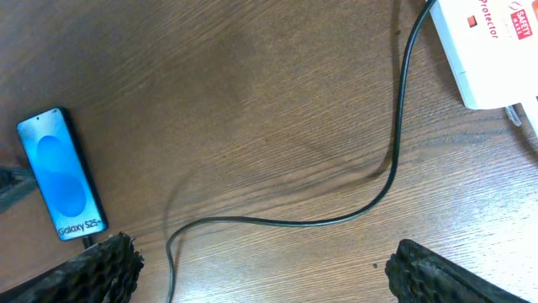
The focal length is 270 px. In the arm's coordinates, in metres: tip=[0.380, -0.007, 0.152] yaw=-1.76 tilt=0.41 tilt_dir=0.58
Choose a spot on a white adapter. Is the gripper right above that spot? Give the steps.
White adapter: at (486, 28)
Going straight down, the gripper lands at: (318, 166)
Gap right in the picture ≈ 0.108 m
Gap up in the picture ≈ 0.102 m
Picture right, in the arm's axes = (cos(yaw), sin(yaw)) = (cos(-1.76), sin(-1.76)) = (-0.188, -0.982)
Picture up, in the arm's axes = (-sin(yaw), cos(yaw)) = (0.982, -0.188)
Move = gap right × picture right + gap up × picture up = 0.108 × (-0.188, -0.982) + 0.102 × (0.982, -0.188) = (0.080, -0.125) m
New position = tip + move = (0.380, -0.007) + (0.080, -0.125) = (0.460, -0.132) m
Length of the move = √(0.080² + (-0.125)²) = 0.148 m
Lined up (within 0.02 m)? 0.148 ≥ 0.02, so no
